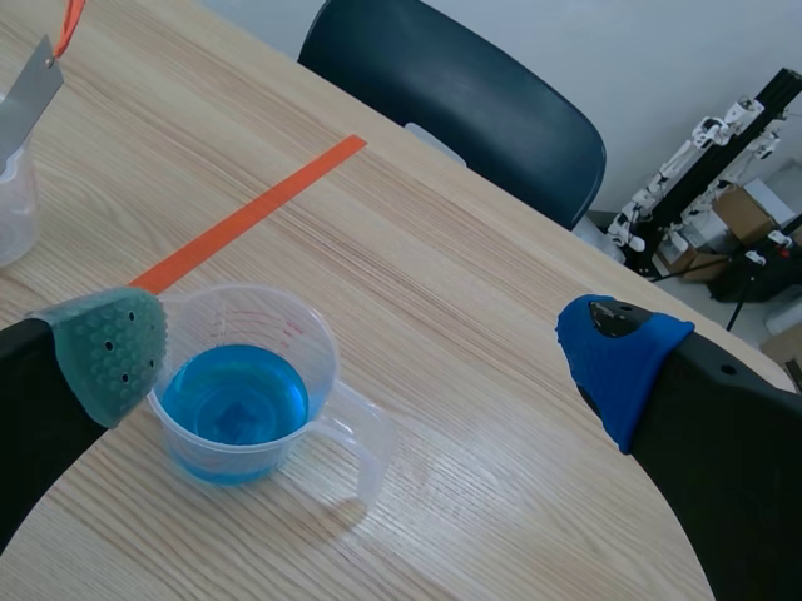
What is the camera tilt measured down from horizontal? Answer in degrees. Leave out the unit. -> 48
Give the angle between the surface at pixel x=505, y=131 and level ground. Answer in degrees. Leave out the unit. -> 62
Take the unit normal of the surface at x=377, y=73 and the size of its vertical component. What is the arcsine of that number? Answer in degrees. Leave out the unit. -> 6
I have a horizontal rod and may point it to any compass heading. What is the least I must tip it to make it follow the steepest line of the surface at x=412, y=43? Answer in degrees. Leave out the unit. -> 51
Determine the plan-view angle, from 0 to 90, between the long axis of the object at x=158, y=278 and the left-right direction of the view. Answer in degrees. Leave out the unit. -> 60
